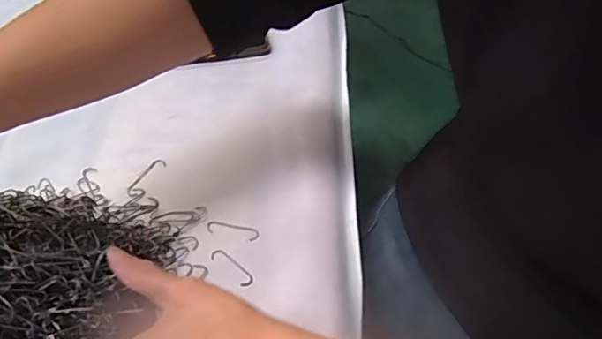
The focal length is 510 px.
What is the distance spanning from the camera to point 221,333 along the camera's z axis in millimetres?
296

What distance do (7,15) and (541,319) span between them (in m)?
0.623

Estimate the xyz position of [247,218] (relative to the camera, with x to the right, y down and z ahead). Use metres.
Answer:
(-0.045, 0.041, 0.428)

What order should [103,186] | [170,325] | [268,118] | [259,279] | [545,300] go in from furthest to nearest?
[268,118], [103,186], [259,279], [545,300], [170,325]

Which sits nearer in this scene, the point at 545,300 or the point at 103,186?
the point at 545,300

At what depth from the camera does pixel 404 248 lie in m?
0.435

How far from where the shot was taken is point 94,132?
1.546ft

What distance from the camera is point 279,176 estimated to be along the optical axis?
1.523 ft

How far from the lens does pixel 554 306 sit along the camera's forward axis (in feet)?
1.090

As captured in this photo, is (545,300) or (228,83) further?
(228,83)

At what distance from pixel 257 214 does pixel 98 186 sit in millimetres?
142

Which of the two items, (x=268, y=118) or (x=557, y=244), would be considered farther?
(x=268, y=118)

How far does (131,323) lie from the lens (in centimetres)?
34.2

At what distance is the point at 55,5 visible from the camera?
296 mm

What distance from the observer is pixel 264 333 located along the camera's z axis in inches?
11.67

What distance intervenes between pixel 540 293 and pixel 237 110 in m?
0.319

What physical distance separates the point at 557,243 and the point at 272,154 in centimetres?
25.6

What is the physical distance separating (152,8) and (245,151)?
0.637ft

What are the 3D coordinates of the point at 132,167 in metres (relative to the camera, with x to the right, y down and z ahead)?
(-0.152, -0.002, 0.457)

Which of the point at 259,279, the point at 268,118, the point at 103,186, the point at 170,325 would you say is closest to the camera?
the point at 170,325

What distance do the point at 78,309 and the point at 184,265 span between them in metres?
0.091

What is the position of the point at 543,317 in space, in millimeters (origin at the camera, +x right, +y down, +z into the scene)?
(164, 100, 343)

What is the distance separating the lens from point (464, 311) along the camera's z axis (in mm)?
389
